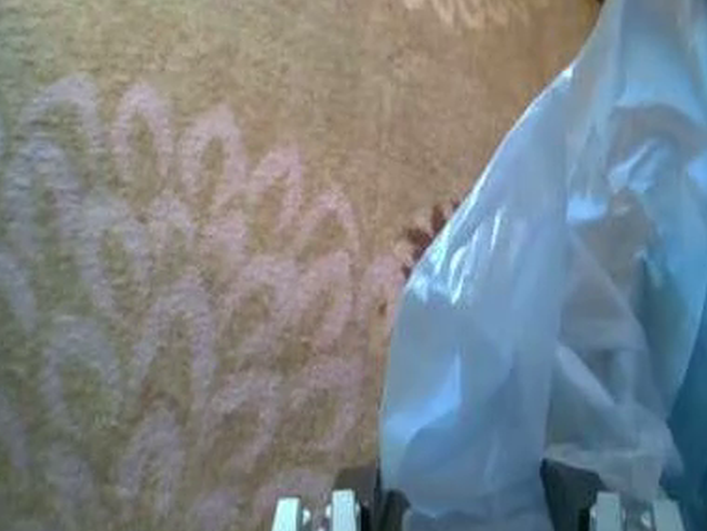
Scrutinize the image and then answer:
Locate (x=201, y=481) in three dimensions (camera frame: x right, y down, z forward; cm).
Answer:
(-9.7, 10.5, 40.5)

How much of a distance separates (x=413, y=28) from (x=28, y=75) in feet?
1.24

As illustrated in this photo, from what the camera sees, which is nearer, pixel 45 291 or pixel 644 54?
pixel 644 54

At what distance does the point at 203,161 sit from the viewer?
1.642 feet

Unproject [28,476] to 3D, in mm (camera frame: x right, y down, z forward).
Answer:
(-186, 92, 372)

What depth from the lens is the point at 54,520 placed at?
0.37m

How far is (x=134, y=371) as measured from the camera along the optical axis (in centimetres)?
41.6

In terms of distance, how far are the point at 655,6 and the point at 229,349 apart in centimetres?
32.6

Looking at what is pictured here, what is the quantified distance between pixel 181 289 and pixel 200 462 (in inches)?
3.81

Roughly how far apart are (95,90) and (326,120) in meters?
0.19

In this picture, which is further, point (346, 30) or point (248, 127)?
point (346, 30)

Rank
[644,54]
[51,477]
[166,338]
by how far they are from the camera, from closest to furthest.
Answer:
[644,54], [51,477], [166,338]

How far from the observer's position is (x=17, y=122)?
1.490 feet

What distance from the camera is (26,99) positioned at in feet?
1.52

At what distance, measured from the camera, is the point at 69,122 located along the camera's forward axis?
46.9 centimetres

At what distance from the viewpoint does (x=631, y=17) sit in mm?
219

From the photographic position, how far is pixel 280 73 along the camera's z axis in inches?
22.53

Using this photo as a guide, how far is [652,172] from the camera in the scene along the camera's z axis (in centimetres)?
21.2

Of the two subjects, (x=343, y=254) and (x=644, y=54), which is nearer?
(x=644, y=54)

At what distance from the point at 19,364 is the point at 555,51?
26.31 inches

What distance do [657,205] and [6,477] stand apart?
36.1 centimetres

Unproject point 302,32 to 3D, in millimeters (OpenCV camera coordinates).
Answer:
(-47, -169, 605)

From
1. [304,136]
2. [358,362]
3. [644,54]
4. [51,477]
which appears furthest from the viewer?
[304,136]
